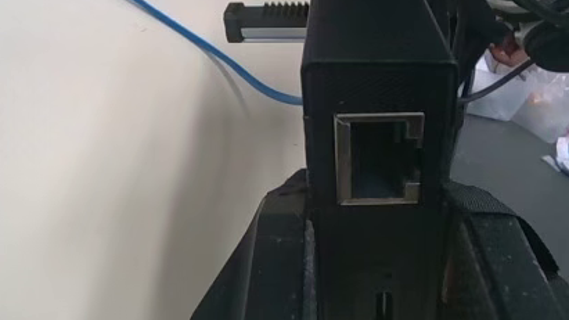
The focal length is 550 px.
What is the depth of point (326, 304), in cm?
8.9
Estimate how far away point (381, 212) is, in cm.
8.3
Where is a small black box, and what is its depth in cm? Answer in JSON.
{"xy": [378, 69], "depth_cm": 7.6}
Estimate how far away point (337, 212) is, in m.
0.083
